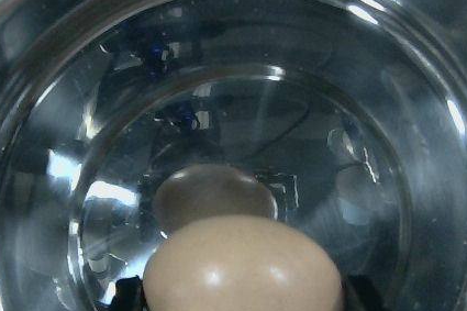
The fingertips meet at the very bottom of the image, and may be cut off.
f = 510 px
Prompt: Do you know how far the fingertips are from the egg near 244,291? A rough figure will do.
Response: ~2 centimeters

